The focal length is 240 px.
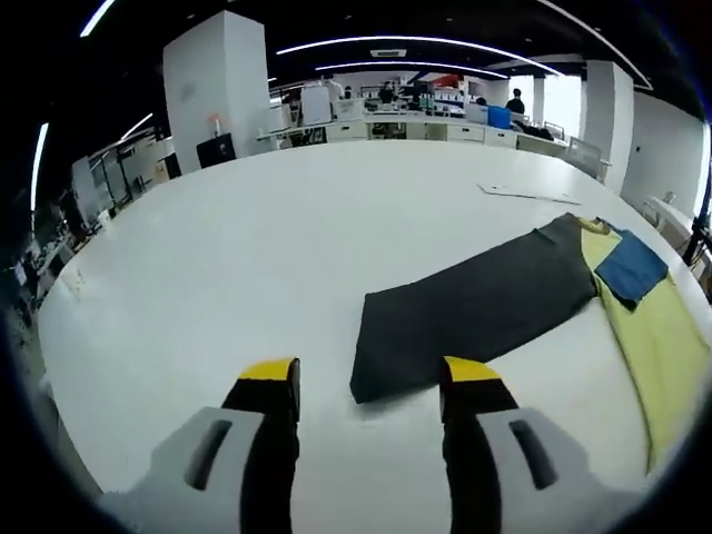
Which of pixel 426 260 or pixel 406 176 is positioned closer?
pixel 426 260

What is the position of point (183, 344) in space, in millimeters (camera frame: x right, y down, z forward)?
(-187, 84, 174)

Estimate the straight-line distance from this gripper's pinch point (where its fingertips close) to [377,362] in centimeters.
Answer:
4.4

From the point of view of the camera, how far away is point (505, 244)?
0.269 m

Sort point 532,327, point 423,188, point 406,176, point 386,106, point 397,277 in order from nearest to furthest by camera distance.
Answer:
point 532,327
point 397,277
point 423,188
point 406,176
point 386,106

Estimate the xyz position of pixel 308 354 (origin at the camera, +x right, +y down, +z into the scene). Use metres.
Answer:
(-0.046, 0.074, 0.173)

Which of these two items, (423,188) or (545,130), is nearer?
(423,188)

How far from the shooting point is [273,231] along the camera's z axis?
0.335 meters

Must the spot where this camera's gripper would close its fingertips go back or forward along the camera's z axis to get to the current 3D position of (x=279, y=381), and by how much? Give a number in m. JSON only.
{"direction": "back", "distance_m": 0.041}

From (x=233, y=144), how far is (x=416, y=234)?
2371 mm

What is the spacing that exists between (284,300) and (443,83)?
24.063 feet

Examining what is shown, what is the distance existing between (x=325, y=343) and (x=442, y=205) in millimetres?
295

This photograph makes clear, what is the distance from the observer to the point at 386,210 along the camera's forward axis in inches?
14.23

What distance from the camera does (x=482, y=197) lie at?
0.395 meters

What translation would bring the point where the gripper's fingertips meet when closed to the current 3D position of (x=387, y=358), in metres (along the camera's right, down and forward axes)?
(0.018, 0.021, 0.038)

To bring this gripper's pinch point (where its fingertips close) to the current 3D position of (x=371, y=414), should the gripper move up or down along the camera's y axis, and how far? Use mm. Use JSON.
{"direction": "down", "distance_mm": 51}

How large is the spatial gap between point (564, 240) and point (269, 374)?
0.402 metres

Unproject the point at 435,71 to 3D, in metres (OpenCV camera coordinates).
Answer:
(1.959, -5.375, 4.825)

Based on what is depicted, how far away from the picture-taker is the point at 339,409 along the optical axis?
0.446 feet

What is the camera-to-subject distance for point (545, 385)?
0.125m

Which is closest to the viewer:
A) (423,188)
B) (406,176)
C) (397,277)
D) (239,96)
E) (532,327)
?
(532,327)

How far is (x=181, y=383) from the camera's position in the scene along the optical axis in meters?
0.140

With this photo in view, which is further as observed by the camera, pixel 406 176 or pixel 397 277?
pixel 406 176

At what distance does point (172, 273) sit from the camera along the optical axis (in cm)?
27.0

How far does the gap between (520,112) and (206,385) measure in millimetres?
5182

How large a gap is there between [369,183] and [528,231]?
320 millimetres

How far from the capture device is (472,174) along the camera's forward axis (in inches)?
20.08
